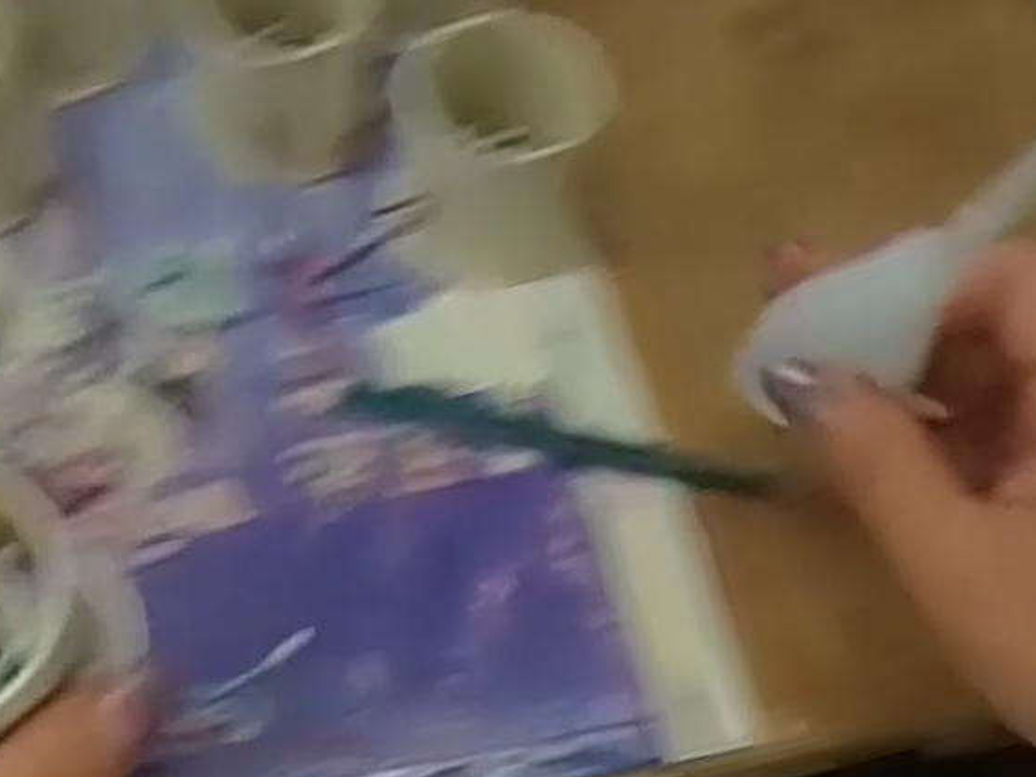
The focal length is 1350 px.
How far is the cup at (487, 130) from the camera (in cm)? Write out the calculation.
Edge pixels: (500, 9), (500, 286)
Real size: about 7.6 cm
Size in pixels = 286 - 9 = 277 px
Depth = focal length * real size / size in pixels = 1350 * 7.6 / 277 = 37.0 cm
